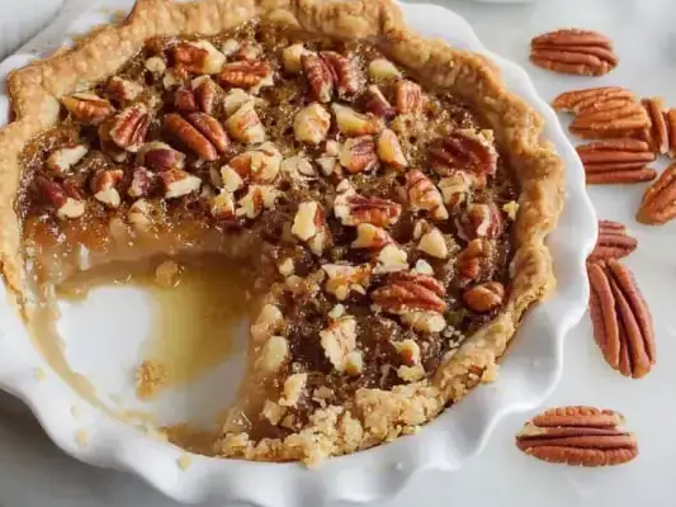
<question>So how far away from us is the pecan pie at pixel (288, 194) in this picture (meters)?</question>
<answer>0.513</answer>
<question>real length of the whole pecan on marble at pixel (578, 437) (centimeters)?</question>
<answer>3.6</answer>
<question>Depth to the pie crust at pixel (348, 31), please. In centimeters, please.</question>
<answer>54.0</answer>
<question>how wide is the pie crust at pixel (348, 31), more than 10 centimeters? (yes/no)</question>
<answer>yes</answer>
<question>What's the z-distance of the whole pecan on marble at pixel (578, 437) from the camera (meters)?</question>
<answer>0.498</answer>
